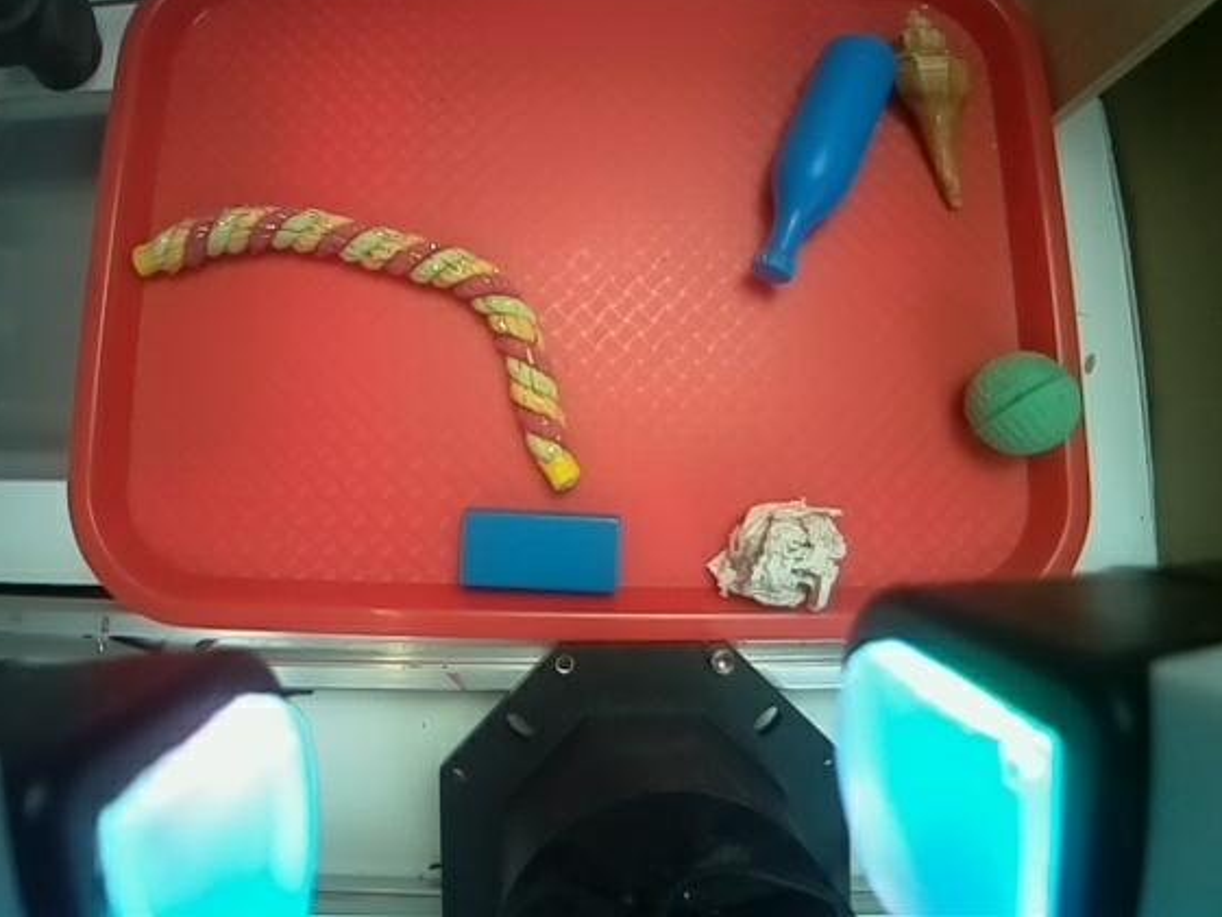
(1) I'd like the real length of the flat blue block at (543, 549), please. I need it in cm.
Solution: 6.2 centimeters
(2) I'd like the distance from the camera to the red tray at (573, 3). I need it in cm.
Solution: 31.9 centimeters
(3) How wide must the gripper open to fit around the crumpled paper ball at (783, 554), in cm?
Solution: 4.3 centimeters
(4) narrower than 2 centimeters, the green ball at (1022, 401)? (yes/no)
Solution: no
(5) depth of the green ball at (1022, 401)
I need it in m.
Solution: 0.267 meters
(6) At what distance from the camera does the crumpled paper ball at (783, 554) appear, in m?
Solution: 0.264 meters
